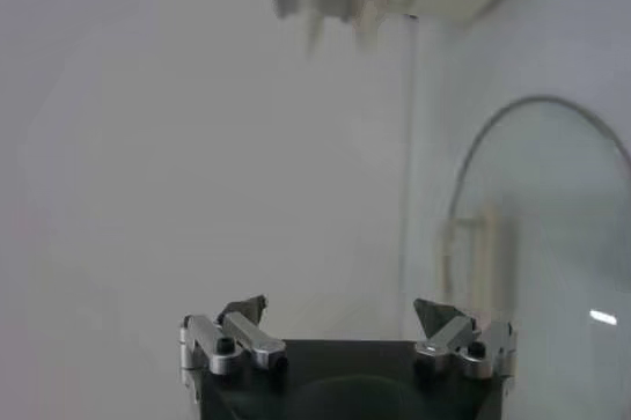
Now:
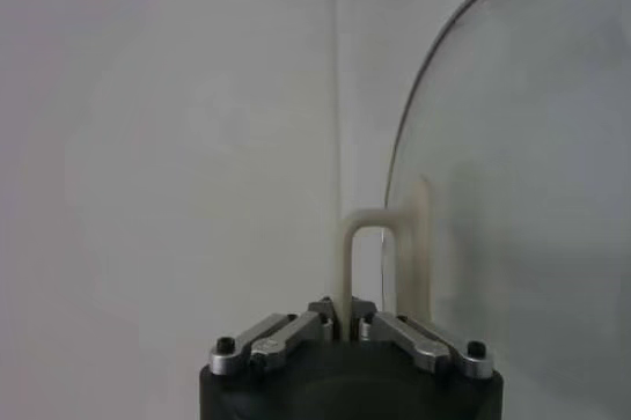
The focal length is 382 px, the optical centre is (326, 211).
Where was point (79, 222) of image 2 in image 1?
[211, 205]
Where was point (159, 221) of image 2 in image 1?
[269, 207]
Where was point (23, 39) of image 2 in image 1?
[176, 67]
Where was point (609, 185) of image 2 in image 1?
[581, 218]
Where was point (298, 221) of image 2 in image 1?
[374, 212]
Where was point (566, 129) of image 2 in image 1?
[566, 185]
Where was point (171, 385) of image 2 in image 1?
[274, 330]
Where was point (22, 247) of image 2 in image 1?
[172, 221]
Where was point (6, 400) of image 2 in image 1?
[160, 330]
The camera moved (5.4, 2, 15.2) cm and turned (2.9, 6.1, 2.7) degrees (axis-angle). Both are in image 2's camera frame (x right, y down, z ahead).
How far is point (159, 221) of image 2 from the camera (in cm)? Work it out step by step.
Same point in image 1: (269, 207)
Lens distortion: small
With the camera's turn undone = (269, 207) rotated by (-2.9, -6.1, -2.7) degrees = (227, 230)
Parallax in x = 227 - 159 = 68 px
Pixels from centre = 227 - 326 = -99 px
Depth = (focal length * move right - pixels from centre * move ahead) / parallax = (382 * 5.4 - (-99) * 15.2) / 68 = (2062.8 - (-1504.8)) / 68 = 3567.6 / 68 = 52.5 cm
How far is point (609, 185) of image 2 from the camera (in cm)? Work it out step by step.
Same point in image 1: (581, 218)
Lens distortion: small
With the camera's turn undone = (581, 218) rotated by (-2.9, -6.1, -2.7) degrees = (527, 226)
Parallax in x = 527 - 609 = -82 px
Pixels from centre = 527 - 326 = 201 px
Depth = (focal length * move right - pixels from centre * move ahead) / parallax = (382 * 5.4 - 201 * 15.2) / (-82) = (2062.8 - 3055.2) / (-82) = -992.4 / (-82) = 12.1 cm
